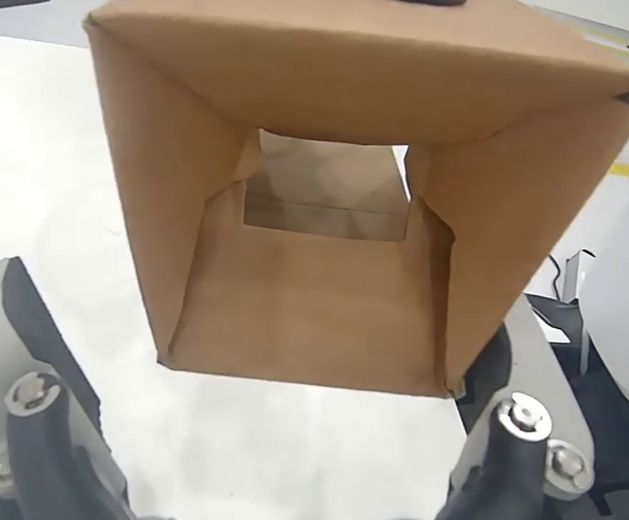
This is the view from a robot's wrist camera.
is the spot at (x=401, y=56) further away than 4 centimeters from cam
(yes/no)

Yes

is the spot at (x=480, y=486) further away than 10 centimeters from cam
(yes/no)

No

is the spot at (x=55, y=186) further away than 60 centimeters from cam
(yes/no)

No

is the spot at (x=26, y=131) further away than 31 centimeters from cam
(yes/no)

Yes

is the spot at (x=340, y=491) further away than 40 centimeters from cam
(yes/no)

No

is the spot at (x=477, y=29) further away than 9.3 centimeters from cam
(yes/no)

No

